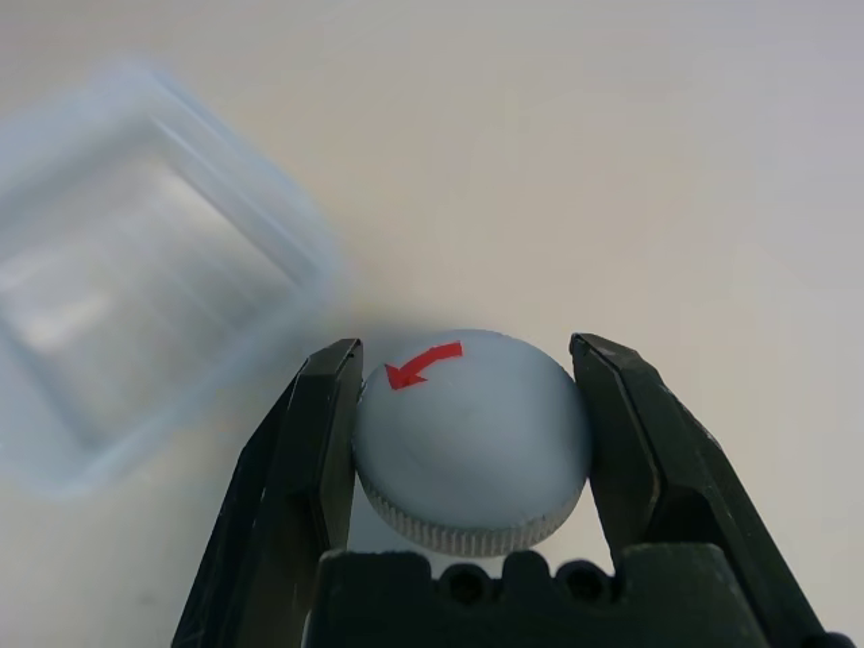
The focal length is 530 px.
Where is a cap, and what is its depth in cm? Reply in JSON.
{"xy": [471, 420], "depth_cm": 10.5}
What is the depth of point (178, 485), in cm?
16.2
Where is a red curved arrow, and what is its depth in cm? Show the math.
Location: (425, 365)
Endpoints: (389, 379), (462, 351)
Span in pixels = √((462 - 389)² + (379 - 351)²) = 78 px
Actual span ≈ 1.7 cm
Distance = focal length × actual span / span in pixels = 530 × 1.7 / 78 = 11.6 cm
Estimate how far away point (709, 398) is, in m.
0.181
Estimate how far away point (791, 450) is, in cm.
17.2
